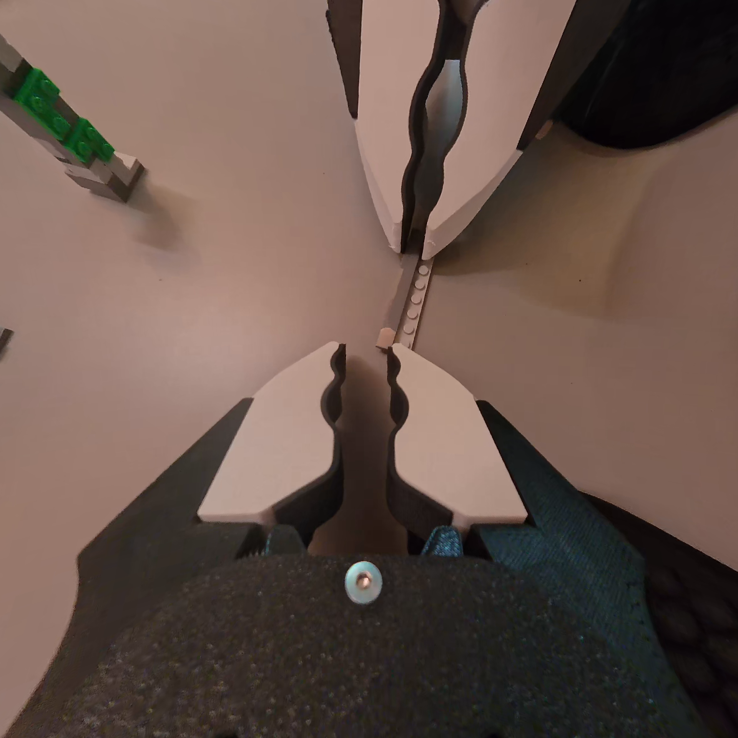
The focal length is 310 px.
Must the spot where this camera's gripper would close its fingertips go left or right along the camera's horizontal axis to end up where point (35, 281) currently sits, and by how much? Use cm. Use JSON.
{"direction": "left", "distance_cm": 17.2}

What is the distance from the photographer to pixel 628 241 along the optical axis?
0.543 feet

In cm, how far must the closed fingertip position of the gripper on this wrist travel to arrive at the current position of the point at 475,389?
5.7

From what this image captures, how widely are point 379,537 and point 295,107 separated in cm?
23.8

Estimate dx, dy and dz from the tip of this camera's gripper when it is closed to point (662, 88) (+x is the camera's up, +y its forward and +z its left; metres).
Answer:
(0.136, 0.017, -0.153)

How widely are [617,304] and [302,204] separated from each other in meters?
0.175

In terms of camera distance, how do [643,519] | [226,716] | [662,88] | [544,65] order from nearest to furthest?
1. [226,716]
2. [544,65]
3. [643,519]
4. [662,88]

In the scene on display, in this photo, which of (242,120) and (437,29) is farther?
(242,120)

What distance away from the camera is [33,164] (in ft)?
0.571

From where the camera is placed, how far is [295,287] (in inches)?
6.35

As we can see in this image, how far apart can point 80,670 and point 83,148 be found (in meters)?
0.192

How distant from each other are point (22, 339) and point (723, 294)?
358 millimetres

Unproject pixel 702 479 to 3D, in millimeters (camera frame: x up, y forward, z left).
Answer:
(-51, 143, -154)

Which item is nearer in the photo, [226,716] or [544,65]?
[226,716]

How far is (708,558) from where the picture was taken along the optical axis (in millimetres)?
127

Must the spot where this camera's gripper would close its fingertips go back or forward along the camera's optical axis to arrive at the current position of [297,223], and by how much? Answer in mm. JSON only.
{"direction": "forward", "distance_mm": 25}

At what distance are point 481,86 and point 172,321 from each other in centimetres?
16.4

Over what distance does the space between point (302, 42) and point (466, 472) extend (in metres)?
0.261

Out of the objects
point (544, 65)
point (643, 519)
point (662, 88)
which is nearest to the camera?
point (544, 65)

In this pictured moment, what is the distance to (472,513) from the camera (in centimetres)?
6.3

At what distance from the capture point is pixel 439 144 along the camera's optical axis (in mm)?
177

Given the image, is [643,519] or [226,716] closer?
[226,716]

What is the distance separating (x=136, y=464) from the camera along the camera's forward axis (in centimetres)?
14.5

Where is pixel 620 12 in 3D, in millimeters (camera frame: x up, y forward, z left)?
(98, 85, -69)

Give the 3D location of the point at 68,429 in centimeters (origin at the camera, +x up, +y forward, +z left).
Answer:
(-2.9, 14.7, 14.3)

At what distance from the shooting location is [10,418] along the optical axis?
0.486ft

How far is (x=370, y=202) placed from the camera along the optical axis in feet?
0.559
